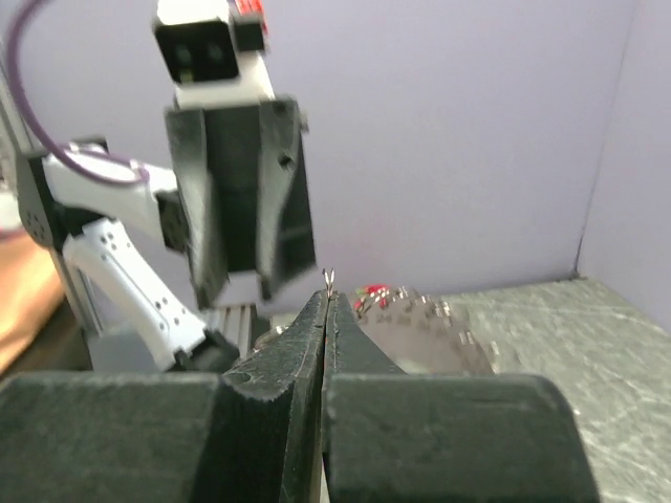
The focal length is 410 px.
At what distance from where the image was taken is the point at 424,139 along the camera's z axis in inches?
29.48

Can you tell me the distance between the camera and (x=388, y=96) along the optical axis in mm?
703

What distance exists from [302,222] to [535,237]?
0.78 m

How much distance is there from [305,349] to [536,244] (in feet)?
3.00

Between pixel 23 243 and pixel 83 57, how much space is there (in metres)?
0.52

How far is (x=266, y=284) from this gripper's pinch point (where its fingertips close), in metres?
0.04

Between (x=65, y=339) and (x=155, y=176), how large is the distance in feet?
1.74

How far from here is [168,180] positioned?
0.40 metres

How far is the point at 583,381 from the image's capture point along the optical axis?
25.18 inches

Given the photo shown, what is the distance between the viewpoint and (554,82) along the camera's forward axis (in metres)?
0.74

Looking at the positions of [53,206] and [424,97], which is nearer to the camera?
[53,206]

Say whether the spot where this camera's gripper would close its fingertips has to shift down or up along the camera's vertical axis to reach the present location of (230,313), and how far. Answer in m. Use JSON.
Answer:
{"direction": "down", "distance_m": 0.112}

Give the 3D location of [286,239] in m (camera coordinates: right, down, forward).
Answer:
(-0.032, -0.006, 0.236)

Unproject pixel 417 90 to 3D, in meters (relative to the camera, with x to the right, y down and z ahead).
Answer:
(0.128, -0.273, 0.707)

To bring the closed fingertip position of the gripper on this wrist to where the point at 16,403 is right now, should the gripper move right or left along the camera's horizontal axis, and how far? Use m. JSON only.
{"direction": "left", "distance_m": 0.021}

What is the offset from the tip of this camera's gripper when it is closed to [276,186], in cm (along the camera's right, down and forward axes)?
(-3.0, -5.2, 6.8)

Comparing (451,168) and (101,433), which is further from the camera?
(451,168)

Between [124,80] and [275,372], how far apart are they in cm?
70.5

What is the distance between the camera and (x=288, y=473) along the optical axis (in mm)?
62

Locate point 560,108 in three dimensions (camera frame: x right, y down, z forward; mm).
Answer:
(407, -265, 767)

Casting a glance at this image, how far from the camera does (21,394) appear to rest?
3.3 centimetres

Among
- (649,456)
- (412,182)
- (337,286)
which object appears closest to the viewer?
(649,456)

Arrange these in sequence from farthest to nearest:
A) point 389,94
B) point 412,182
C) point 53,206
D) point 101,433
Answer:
point 412,182 → point 389,94 → point 53,206 → point 101,433

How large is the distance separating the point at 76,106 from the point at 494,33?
68.8 centimetres

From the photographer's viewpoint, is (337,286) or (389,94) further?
(337,286)

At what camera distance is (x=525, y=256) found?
90.8 cm

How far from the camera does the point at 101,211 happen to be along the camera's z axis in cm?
43.5
